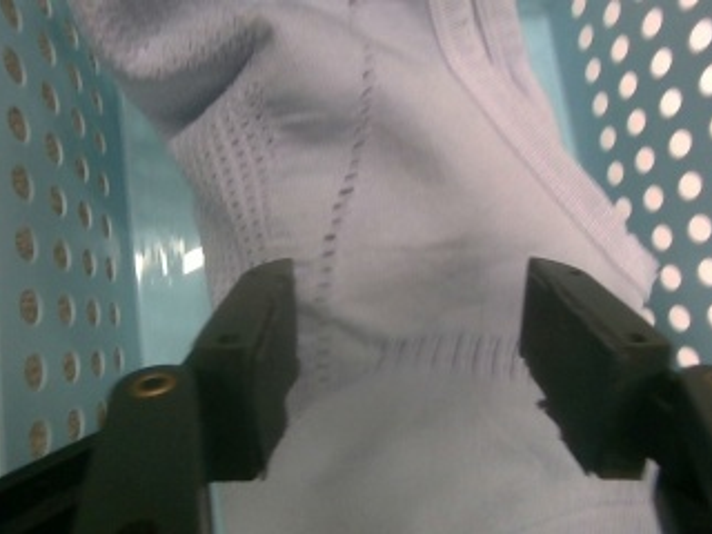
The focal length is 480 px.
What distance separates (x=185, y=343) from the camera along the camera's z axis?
180 mm

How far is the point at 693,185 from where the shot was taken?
160mm

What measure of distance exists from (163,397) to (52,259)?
0.081 metres

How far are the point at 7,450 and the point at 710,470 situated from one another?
121 millimetres

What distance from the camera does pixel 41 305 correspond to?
11.6 cm

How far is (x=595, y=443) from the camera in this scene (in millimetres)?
75

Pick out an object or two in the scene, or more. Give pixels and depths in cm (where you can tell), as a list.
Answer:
- cloth [392,167]
- basket wall [47,223]: 12.4 cm

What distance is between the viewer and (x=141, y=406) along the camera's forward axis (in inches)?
2.48

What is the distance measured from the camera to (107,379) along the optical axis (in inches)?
5.77

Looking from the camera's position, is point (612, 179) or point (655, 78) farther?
point (612, 179)

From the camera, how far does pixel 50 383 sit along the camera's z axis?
115 mm

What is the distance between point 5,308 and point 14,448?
1.15 inches

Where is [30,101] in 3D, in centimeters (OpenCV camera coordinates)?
(-8.3, -4.2, 12.3)

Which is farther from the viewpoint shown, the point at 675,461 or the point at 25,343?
the point at 25,343

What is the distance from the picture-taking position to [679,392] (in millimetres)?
66

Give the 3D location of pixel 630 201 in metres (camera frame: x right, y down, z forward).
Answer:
(0.108, -0.026, 0.186)

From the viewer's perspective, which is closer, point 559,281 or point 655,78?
point 559,281

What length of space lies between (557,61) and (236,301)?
0.199 metres
